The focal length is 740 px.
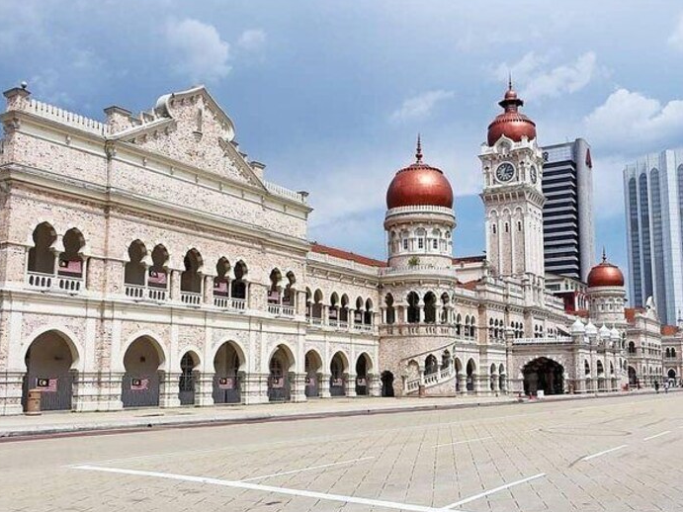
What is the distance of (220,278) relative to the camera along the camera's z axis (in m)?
37.0

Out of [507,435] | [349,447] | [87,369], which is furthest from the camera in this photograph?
[87,369]

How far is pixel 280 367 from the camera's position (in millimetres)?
41958

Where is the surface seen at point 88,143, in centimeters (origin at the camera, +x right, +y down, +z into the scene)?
(-1012, -449, 2985)

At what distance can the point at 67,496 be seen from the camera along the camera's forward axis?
9.36 metres

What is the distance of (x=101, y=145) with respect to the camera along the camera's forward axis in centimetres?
3045

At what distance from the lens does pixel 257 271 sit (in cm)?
3806

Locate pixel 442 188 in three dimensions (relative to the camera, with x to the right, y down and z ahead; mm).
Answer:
(7174, -4813, 52374)

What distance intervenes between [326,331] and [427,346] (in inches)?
309

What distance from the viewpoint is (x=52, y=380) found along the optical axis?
1106 inches

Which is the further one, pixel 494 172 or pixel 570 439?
pixel 494 172

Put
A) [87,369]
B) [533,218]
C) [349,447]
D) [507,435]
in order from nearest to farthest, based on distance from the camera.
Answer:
[349,447]
[507,435]
[87,369]
[533,218]

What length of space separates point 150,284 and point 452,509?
2642cm

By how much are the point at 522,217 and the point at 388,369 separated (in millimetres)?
30518

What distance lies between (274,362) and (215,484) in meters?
31.7

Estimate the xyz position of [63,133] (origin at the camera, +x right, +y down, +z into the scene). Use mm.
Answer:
(-10711, -4708, 28817)

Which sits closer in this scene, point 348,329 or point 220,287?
point 220,287

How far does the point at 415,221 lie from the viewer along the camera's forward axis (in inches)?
2002

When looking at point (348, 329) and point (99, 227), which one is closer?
point (99, 227)

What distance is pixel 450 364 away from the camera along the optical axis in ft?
163

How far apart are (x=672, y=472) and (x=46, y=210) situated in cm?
2354

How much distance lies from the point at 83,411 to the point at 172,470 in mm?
17810

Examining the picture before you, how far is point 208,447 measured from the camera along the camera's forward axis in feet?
51.3
